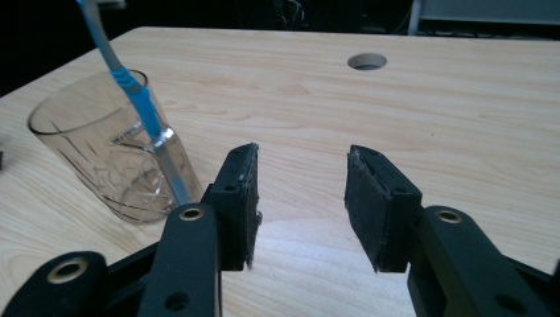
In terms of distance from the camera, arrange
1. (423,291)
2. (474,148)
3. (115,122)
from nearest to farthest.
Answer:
(423,291), (115,122), (474,148)

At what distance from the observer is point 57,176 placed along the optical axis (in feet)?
0.984

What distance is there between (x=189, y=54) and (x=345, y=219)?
16.09 inches

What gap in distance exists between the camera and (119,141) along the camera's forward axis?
7.06 inches

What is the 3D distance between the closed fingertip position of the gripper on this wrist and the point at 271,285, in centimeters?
10.2

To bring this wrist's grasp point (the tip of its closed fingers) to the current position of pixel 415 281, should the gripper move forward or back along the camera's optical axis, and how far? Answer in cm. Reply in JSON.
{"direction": "back", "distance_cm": 4.1}

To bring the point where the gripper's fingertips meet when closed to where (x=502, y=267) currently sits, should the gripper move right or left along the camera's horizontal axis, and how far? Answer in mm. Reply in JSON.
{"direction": "right", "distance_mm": 34}

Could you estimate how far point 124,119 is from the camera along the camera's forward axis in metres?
0.176

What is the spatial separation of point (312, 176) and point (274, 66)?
0.715ft

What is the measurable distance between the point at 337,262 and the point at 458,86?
0.242m

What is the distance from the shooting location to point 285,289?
0.179 m

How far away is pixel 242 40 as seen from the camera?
0.497m

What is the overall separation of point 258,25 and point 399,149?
4.959 feet

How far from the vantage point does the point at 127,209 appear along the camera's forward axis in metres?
0.219

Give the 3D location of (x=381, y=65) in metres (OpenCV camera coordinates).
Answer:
(0.138, -0.127, 0.386)

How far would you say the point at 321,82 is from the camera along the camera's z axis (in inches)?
13.94

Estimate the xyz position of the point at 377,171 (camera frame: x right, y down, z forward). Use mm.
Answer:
(29, 3, 85)

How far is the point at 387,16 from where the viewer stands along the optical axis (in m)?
1.873

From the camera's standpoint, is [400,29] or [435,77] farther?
[400,29]

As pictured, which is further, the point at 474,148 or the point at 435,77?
the point at 435,77

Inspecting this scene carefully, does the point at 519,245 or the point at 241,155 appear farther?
the point at 519,245

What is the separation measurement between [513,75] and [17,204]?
523 millimetres

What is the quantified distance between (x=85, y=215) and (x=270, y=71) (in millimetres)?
273

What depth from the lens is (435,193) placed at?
21.3 cm

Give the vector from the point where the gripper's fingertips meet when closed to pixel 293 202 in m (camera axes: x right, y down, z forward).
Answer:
(0.003, 0.026, 0.115)

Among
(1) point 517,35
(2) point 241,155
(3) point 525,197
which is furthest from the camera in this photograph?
(1) point 517,35

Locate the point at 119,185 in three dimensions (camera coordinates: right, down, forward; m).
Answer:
(-0.111, 0.018, 0.199)
